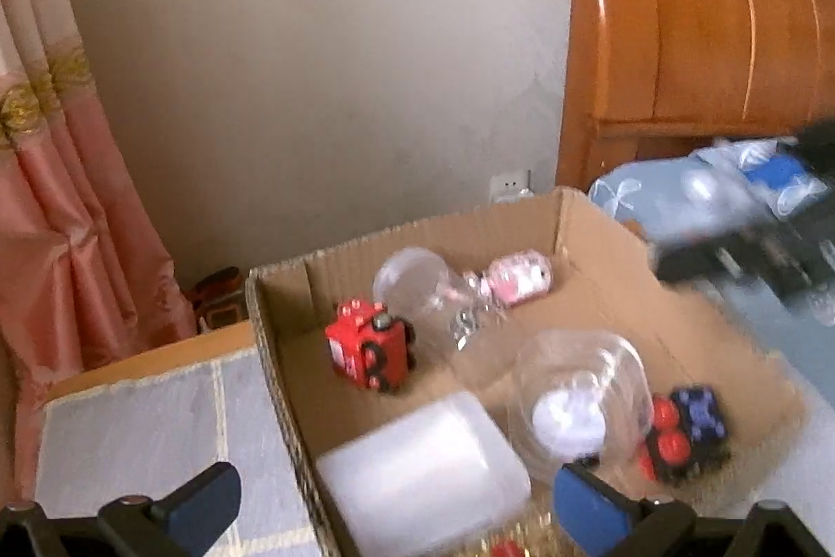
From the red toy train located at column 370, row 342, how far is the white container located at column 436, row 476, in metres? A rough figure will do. 0.09 m
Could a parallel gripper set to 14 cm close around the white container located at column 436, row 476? Yes
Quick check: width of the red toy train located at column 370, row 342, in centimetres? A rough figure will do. 5 cm
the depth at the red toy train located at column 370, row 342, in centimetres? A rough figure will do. 28 cm
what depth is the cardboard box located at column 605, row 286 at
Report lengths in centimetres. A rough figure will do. 37 cm
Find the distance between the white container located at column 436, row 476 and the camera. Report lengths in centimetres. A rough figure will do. 22 cm
